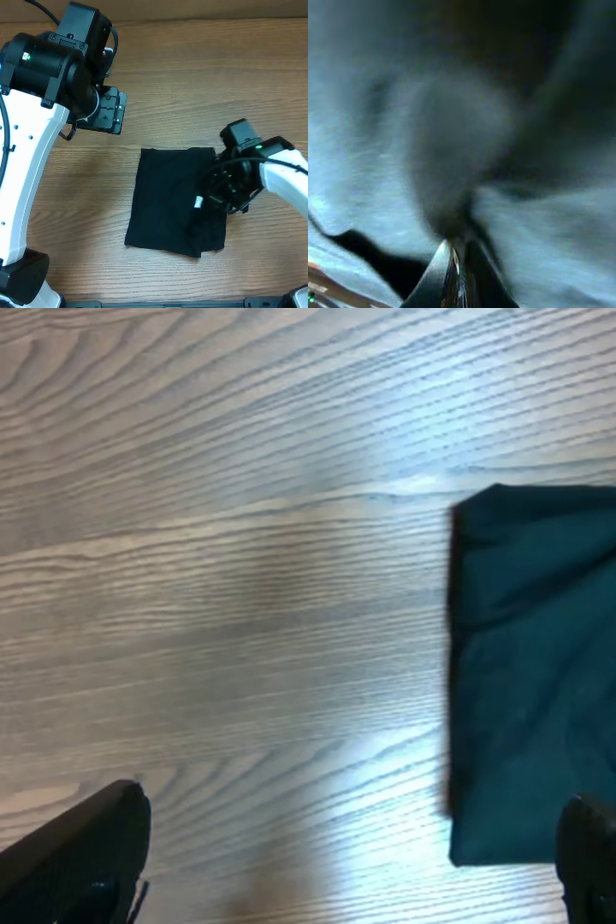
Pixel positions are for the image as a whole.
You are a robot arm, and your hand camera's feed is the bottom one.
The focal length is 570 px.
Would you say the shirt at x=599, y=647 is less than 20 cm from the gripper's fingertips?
no
